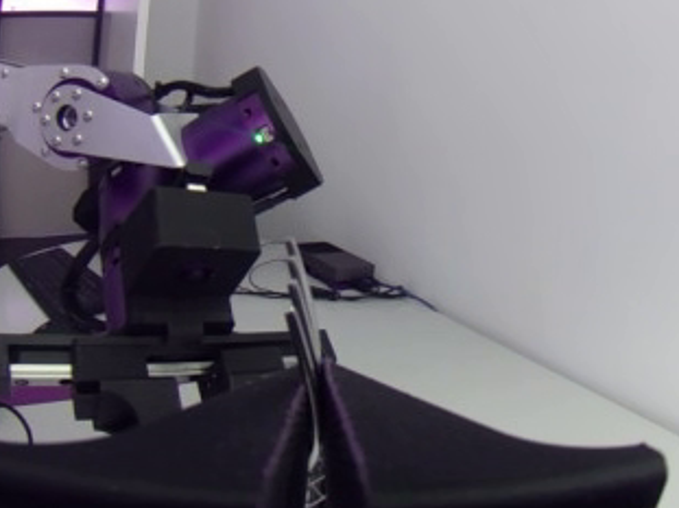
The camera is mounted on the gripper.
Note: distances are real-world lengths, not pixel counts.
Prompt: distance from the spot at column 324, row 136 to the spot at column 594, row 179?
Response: 3.0 ft.

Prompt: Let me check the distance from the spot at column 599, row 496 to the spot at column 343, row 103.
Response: 4.6 ft.

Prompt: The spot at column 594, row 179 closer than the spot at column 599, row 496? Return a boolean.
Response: False

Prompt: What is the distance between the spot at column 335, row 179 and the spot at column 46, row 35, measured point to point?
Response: 12.7 ft.

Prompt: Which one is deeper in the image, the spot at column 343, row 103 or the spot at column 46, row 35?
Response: The spot at column 46, row 35.

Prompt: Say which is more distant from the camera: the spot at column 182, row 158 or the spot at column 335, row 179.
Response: The spot at column 335, row 179.

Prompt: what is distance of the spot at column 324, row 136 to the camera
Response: 4.9 ft.

